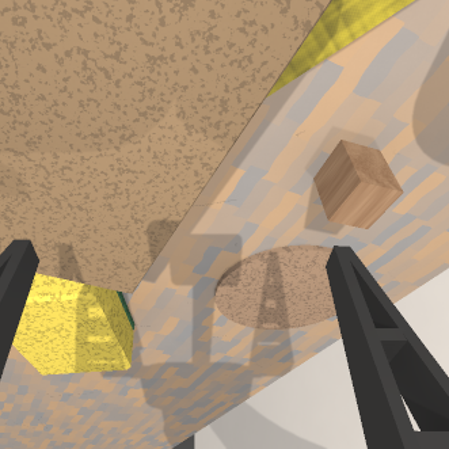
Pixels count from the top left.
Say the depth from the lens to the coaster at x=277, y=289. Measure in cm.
26.3cm
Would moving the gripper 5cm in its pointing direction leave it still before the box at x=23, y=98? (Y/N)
N
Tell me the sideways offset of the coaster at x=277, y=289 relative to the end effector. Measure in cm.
right: 5.6cm
